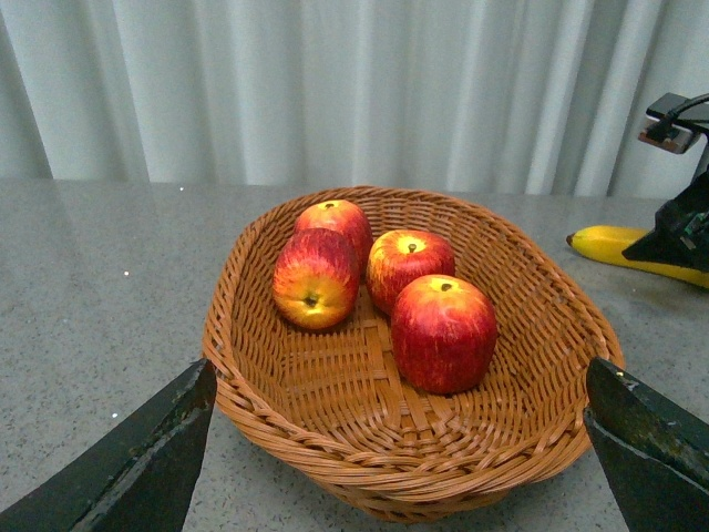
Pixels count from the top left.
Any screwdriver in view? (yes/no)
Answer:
no
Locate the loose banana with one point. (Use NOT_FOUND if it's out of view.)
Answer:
x=619, y=243
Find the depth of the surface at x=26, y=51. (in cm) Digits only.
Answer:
58.7
